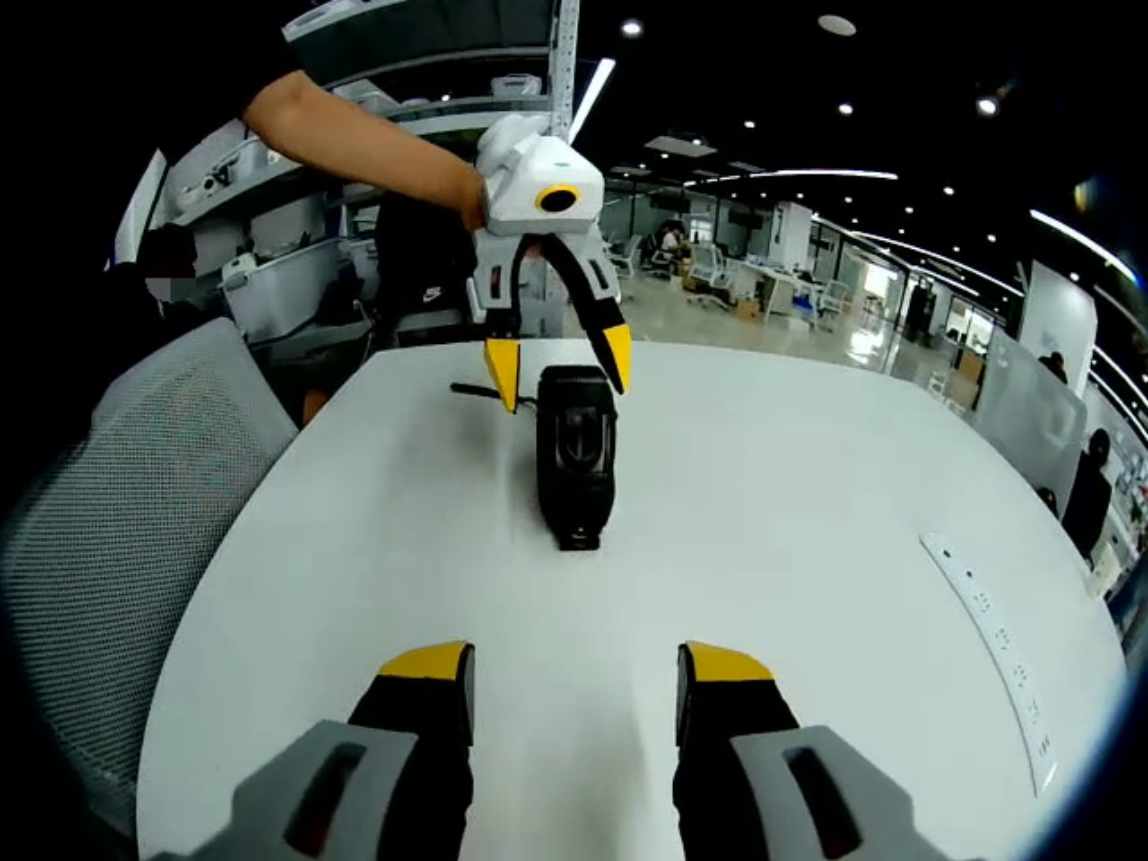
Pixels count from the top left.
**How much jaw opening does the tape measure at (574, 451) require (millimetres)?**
around 46 millimetres

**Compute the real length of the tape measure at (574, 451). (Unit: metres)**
around 0.108 metres

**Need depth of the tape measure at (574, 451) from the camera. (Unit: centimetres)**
around 21.5 centimetres

